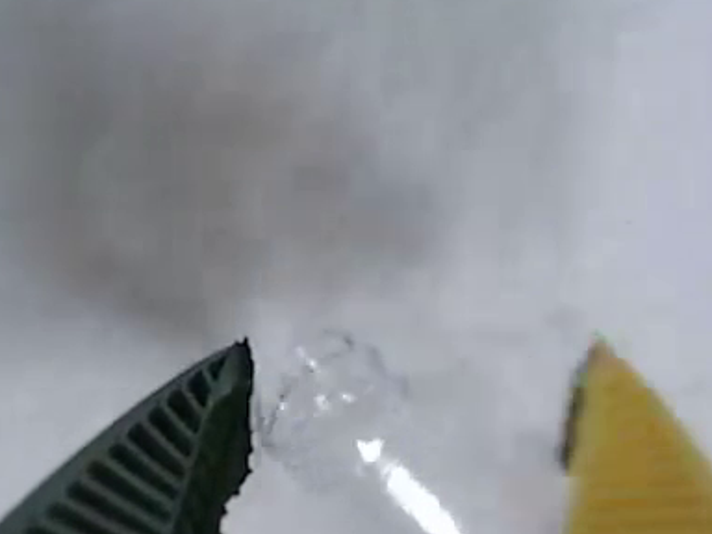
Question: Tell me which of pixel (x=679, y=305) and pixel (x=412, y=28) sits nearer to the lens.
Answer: Between pixel (x=679, y=305) and pixel (x=412, y=28), the one more in the foreground is pixel (x=412, y=28).

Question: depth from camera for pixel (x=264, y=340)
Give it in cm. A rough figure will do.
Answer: The camera sees pixel (x=264, y=340) at a depth of 15 cm.

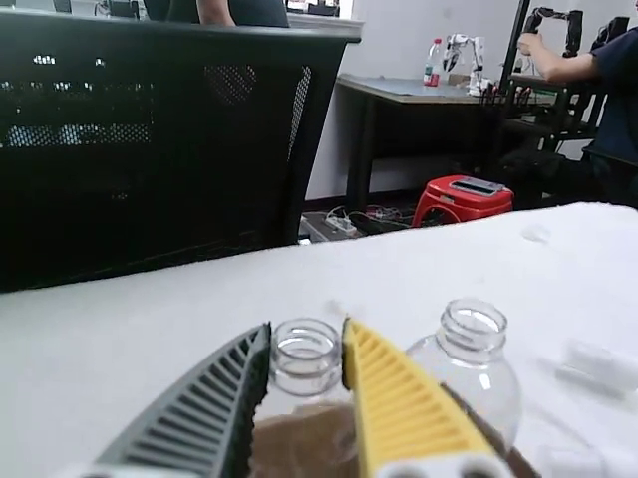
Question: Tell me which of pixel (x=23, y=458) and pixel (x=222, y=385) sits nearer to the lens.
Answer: Between pixel (x=23, y=458) and pixel (x=222, y=385), the one more in the foreground is pixel (x=222, y=385).

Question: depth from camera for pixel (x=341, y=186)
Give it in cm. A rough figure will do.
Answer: The camera sees pixel (x=341, y=186) at a depth of 218 cm.

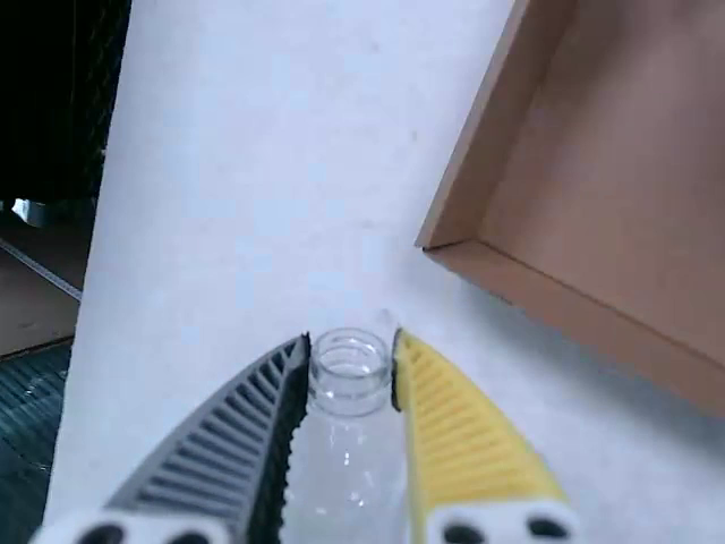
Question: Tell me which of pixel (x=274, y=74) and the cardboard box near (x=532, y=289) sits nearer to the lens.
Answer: Between pixel (x=274, y=74) and the cardboard box near (x=532, y=289), the one more in the foreground is the cardboard box near (x=532, y=289).

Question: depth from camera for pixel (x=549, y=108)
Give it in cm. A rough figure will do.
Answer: The camera sees pixel (x=549, y=108) at a depth of 20 cm.

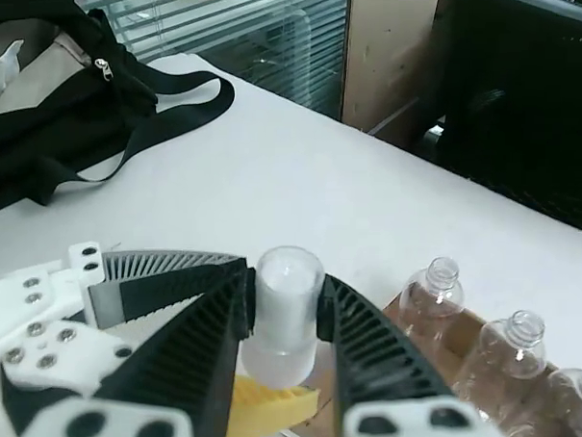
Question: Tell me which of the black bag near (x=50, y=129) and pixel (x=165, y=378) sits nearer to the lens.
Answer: Between the black bag near (x=50, y=129) and pixel (x=165, y=378), the one more in the foreground is pixel (x=165, y=378).

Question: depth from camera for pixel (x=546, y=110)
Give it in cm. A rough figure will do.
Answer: The camera sees pixel (x=546, y=110) at a depth of 54 cm.

